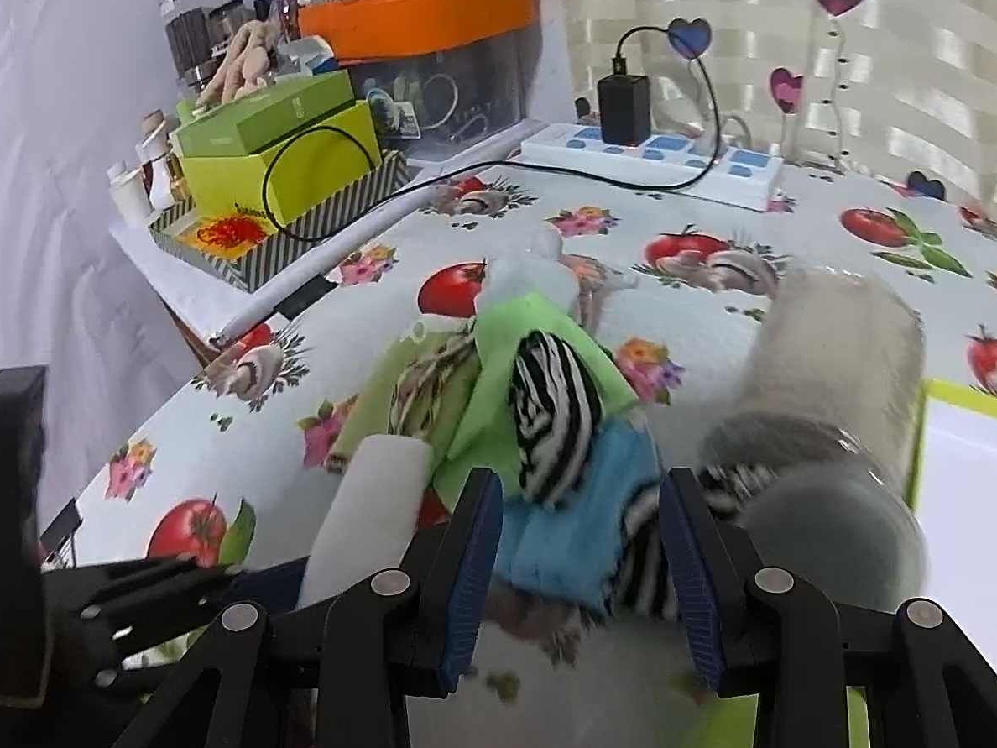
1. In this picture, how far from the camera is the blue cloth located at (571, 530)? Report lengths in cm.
I'd estimate 19.6 cm.
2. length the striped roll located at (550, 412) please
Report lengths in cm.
My estimate is 6.8 cm.
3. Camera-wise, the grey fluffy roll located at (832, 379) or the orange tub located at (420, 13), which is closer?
The grey fluffy roll is the nearer one.
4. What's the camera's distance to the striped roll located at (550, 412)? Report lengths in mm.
Roughly 202 mm.
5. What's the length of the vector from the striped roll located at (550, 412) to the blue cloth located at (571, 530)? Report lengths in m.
Roughly 0.048 m in a straight line.
